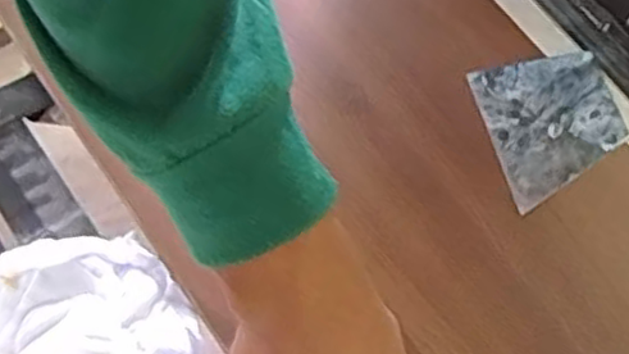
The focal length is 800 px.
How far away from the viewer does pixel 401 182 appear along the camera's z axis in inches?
21.28

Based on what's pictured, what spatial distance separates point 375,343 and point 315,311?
0.128 feet

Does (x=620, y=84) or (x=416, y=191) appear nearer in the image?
(x=416, y=191)

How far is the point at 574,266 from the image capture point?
522mm

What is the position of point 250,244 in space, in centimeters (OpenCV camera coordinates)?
(-2.4, 2.6, 31.0)

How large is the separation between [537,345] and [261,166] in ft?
0.887

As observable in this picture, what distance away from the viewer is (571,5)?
62.7 centimetres

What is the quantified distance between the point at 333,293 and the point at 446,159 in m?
0.259

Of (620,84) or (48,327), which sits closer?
(48,327)

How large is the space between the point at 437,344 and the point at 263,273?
20.4 cm

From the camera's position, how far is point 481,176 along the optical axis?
0.557m

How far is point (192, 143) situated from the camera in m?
0.290

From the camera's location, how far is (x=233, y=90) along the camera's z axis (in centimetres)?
29.5

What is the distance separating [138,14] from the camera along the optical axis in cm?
28.3

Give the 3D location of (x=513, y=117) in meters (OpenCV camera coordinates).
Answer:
(0.142, -0.042, 0.566)

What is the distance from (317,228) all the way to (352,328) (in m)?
0.050

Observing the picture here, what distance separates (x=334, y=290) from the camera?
0.326 metres

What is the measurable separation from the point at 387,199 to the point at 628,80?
22.3 centimetres

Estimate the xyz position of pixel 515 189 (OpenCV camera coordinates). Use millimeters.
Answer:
(138, 8, 540)

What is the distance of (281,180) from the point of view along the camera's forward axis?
1.013 feet
